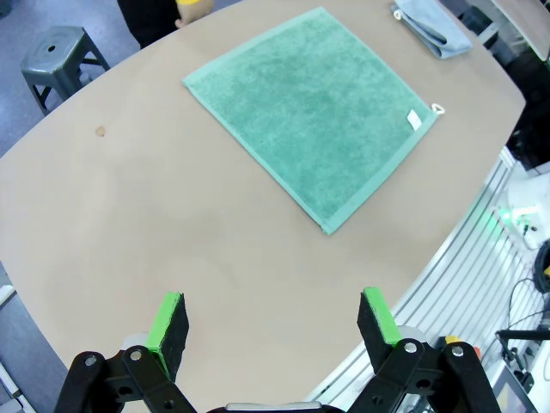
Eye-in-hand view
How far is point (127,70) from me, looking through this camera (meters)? 0.448 m
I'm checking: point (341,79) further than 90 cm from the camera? nope
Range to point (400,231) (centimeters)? 47.0 cm
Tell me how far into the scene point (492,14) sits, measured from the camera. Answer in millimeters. 1597 mm
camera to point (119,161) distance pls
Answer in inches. 16.3 in
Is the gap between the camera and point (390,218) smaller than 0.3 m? nope
